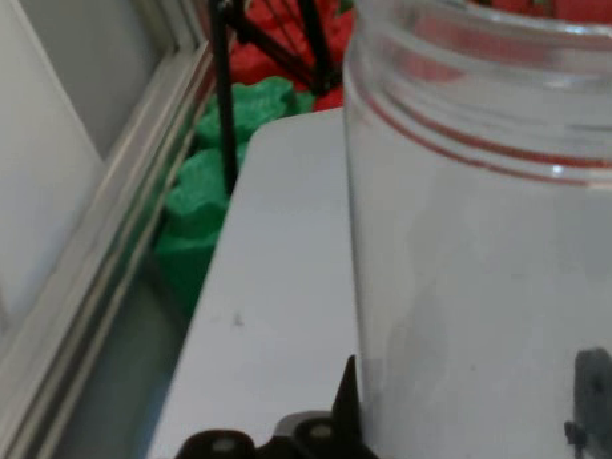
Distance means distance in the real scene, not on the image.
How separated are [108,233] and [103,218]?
2.7 centimetres

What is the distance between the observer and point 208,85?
1080mm

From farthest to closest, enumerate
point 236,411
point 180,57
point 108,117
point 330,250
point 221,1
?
point 180,57 > point 108,117 > point 221,1 > point 330,250 > point 236,411

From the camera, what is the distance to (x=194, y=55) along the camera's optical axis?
1.10 m

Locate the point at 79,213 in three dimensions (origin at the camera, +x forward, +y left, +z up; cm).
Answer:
(84.4, 23.4, 1.6)

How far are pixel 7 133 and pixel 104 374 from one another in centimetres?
25.0

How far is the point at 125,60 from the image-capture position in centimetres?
101.6

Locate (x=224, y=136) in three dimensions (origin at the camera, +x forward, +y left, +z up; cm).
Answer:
(84.2, 8.5, 9.7)

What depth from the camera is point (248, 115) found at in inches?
38.86

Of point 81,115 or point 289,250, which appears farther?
point 81,115

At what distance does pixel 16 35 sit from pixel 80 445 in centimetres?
40.1

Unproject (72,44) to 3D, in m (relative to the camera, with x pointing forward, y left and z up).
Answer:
(0.903, 0.255, 0.203)

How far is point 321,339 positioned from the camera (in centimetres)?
57.8

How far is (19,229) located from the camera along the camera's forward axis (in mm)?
767

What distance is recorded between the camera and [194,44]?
1.12m

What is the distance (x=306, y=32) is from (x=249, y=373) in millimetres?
500

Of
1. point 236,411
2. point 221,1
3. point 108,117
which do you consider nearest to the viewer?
point 236,411

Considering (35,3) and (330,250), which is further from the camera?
(35,3)

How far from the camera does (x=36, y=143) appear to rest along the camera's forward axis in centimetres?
81.0

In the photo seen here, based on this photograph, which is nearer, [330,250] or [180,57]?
[330,250]

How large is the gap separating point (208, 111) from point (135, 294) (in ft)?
0.94

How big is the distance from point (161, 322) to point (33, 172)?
9.52 inches

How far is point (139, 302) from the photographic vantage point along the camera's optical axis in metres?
0.90
